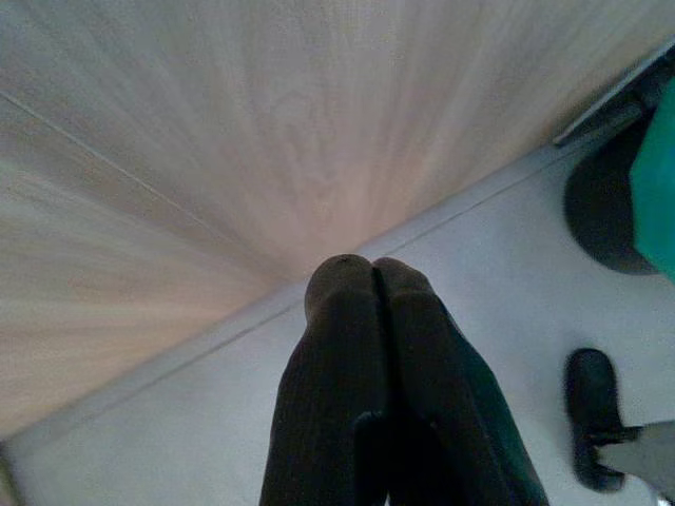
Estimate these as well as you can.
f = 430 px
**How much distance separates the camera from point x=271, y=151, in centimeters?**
22.1

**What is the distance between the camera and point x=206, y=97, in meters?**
0.152

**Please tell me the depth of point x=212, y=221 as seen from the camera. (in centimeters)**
27.6

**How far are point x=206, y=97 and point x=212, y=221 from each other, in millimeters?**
135

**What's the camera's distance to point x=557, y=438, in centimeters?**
63.8

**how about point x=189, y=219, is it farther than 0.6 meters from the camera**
no

